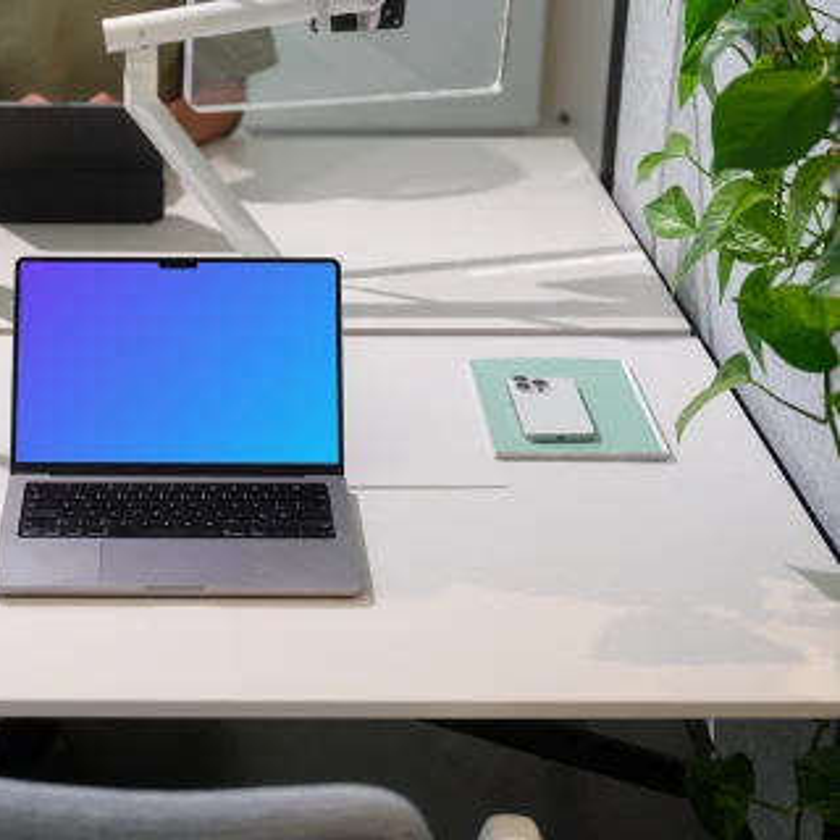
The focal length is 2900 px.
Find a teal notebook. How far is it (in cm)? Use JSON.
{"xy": [599, 400], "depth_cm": 290.4}
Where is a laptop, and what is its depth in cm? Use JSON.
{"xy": [177, 431], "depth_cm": 270.8}
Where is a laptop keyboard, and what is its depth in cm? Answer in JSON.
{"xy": [177, 510], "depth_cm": 265.0}
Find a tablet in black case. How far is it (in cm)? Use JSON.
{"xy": [61, 164], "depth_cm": 337.6}
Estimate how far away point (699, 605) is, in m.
2.54
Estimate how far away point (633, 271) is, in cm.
328.6
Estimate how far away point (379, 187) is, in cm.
357.0
